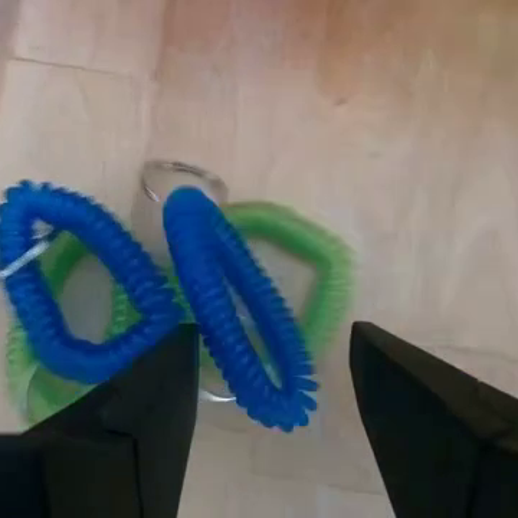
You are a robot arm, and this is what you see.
(1) left/right + up/down from the gripper axis to the blue spring keychain near [232, 311]
Use centimeters. Tell me briefly.
Solution: It needs 1.0cm to the left and 0.4cm up.
(2) Looking down the gripper's axis, how far ahead of the tips is the blue spring keychain near [232, 311] (centimeters)? Tell me briefly.
Solution: The blue spring keychain near [232, 311] is 0.7cm ahead.
